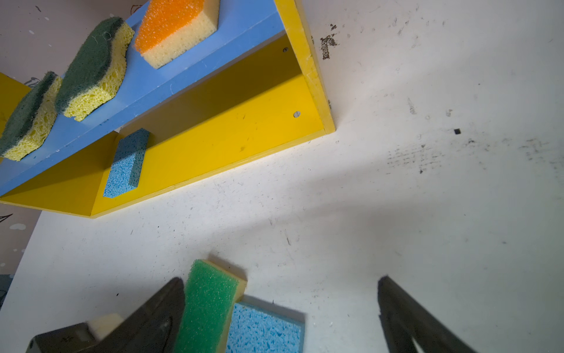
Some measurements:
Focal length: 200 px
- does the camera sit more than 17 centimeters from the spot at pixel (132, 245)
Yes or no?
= yes
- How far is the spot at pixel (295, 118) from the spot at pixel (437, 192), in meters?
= 0.17
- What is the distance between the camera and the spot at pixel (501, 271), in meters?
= 0.15
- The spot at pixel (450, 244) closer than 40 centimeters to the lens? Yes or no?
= yes
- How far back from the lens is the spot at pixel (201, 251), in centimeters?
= 27
